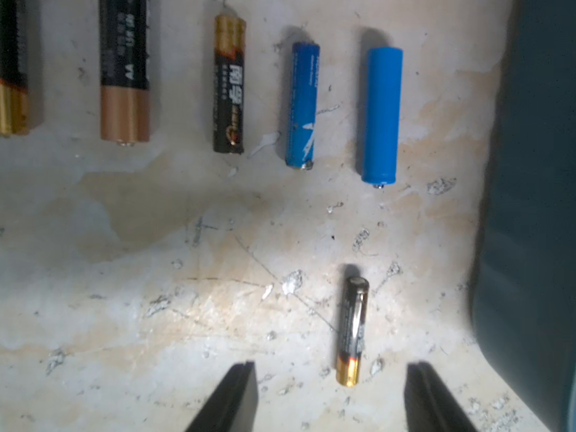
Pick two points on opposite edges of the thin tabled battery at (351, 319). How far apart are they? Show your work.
Real size: about 4.6 cm
Edges: (347, 386), (355, 276)
Apparent size = sqrt((355 - 347)^2 + (386 - 276)^2) = 110 px
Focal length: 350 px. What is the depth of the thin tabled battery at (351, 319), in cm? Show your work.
Depth = focal length * real size / apparent size = 350 * 4.6 / 110 = 14.6 cm
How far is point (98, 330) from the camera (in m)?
0.127
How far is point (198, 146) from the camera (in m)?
0.128
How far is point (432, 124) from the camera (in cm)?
15.4
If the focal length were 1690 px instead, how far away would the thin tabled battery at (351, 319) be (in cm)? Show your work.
Depth = focal length * real size / apparent size = 1690 * 4.6 / 110 = 70.7 cm
